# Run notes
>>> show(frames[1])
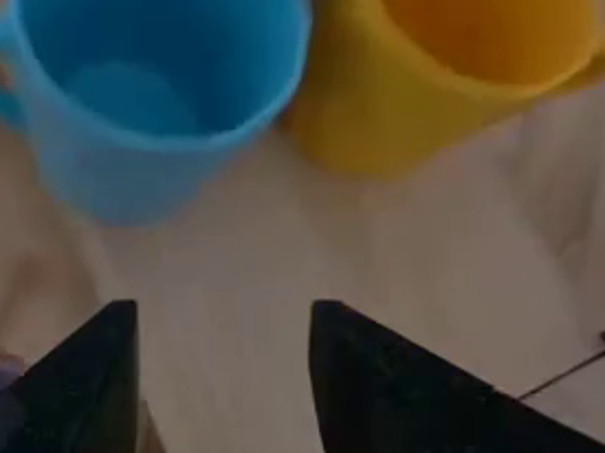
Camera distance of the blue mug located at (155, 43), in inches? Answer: Roughly 10.6in from the viewpoint.
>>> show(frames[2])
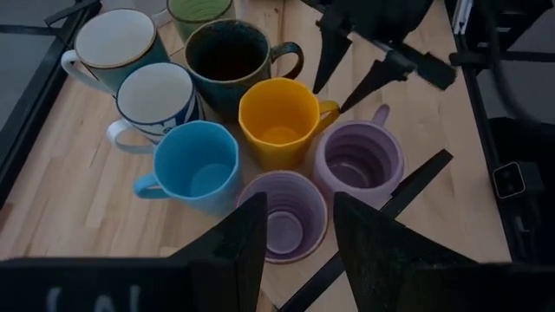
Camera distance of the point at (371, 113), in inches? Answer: It's about 18.1in away.
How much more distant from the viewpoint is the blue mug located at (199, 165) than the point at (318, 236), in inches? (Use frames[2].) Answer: Looks like 4.5in.
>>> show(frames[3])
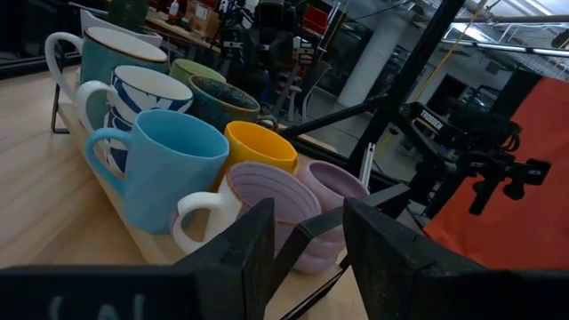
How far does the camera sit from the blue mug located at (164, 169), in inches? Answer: It's roughly 9.2in from the lens.
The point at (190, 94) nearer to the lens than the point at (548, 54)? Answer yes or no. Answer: yes
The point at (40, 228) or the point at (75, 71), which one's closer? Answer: Pretty sure it's the point at (40, 228).
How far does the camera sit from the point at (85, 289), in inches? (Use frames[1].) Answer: Estimated at 11.8in.
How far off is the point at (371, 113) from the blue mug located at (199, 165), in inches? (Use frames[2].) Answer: I'd say 11.2in.
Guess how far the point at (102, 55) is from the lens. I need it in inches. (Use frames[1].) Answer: Somewhere near 10.7in.
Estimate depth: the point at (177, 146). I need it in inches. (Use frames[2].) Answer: It's about 12.1in away.
